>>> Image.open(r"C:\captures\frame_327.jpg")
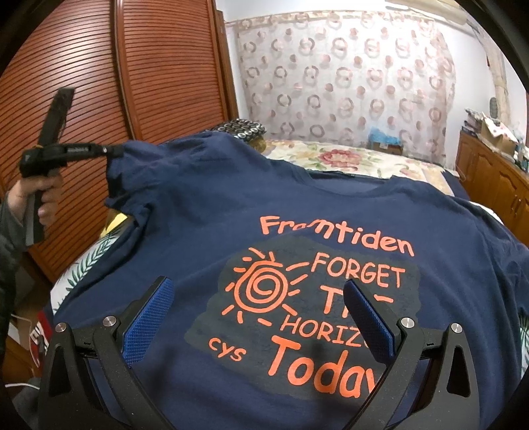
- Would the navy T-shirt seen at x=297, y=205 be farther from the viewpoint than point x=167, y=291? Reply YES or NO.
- YES
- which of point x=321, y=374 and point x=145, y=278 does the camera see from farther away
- Point x=145, y=278 is further.
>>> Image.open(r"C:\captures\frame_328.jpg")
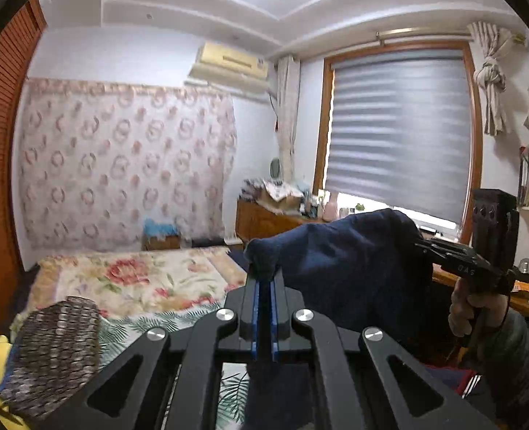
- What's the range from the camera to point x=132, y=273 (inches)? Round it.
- 44 inches, roughly.
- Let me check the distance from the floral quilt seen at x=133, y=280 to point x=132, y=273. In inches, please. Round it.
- The distance is about 3 inches.
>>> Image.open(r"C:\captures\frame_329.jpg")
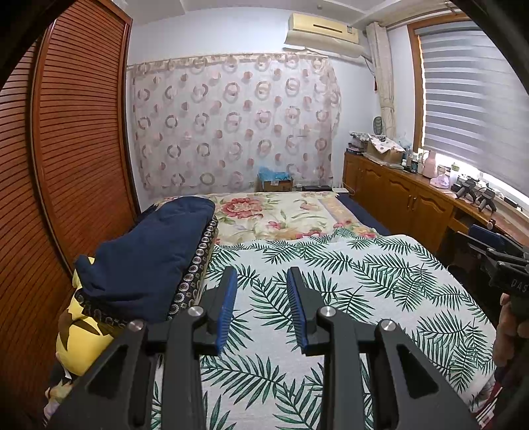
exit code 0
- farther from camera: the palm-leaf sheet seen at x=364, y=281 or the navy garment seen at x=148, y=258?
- Farther: the palm-leaf sheet
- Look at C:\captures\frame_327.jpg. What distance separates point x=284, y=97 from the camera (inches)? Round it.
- It's 74 inches away.
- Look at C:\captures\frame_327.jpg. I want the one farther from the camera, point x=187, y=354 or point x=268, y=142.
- Farther: point x=268, y=142
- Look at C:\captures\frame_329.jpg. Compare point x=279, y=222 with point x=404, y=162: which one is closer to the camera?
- I'd say point x=279, y=222.
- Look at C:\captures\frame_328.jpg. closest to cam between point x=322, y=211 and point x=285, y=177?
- It looks like point x=322, y=211 is nearer.
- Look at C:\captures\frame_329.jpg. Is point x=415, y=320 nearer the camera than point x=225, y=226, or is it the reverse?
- I'd say point x=415, y=320.
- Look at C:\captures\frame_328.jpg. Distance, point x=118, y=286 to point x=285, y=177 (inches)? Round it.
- roughly 75 inches
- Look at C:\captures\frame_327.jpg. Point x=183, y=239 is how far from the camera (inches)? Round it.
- It's roughly 10 inches from the lens.
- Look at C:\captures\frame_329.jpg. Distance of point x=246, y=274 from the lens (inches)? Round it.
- I'd estimate 15 inches.
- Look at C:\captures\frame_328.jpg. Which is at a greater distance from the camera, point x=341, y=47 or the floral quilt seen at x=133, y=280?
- point x=341, y=47
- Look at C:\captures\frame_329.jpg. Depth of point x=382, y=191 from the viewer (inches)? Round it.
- Point x=382, y=191 sits about 65 inches away.
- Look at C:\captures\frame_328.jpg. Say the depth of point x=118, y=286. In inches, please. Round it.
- Estimated at 38 inches.
